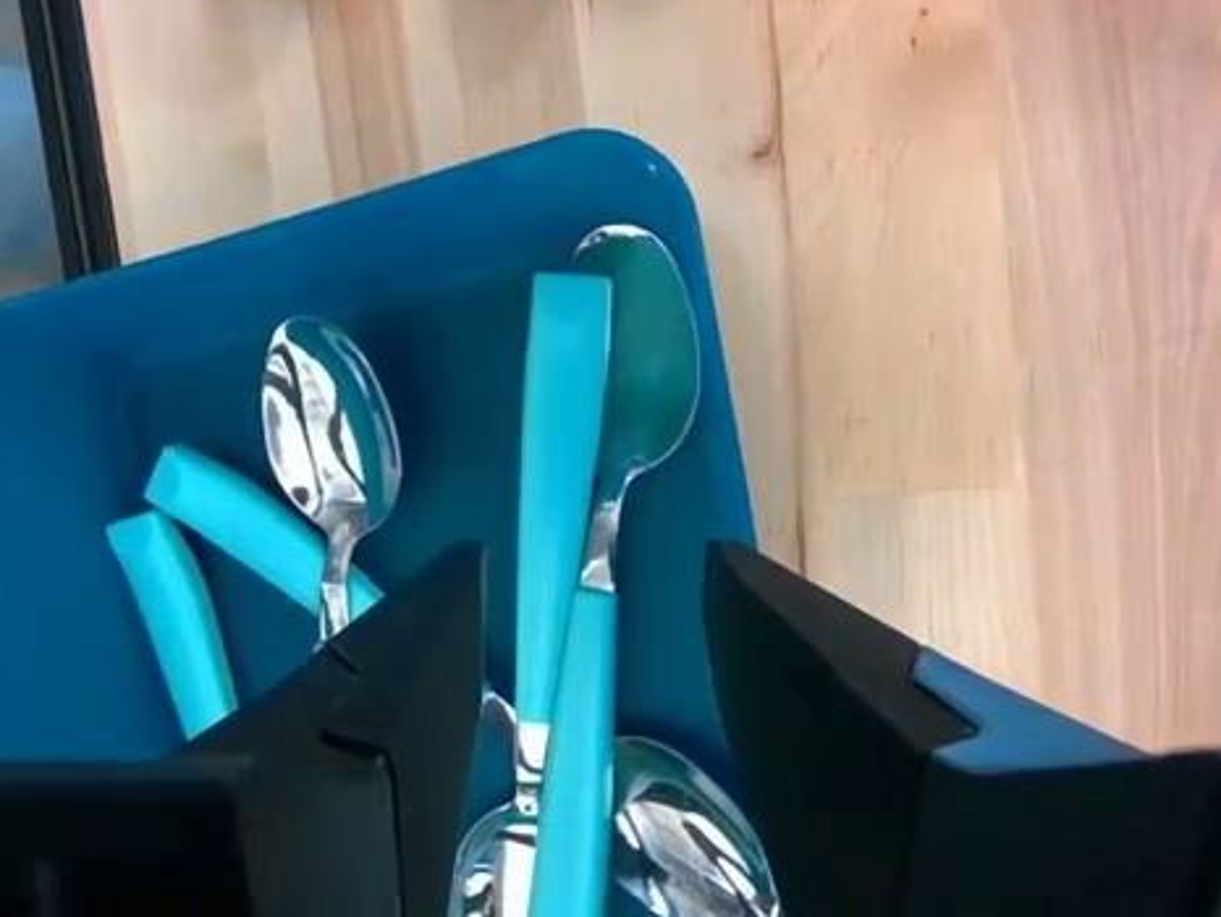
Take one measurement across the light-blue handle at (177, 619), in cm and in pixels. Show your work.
True size ~ 1.9 cm
Opposite edges: (147, 631), (211, 607)
Size in pixels = sqrt((211 - 147)**2 + (631 - 607)**2) = 68 px
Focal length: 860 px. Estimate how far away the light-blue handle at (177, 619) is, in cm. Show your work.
Depth = focal length * true size / size in pixels = 860 * 1.9 / 68 = 24.0 cm
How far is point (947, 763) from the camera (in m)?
0.059
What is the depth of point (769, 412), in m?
0.206
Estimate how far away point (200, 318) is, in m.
0.222
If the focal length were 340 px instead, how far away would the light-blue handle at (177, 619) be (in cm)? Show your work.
Depth = focal length * true size / size in pixels = 340 * 1.9 / 68 = 9.5 cm
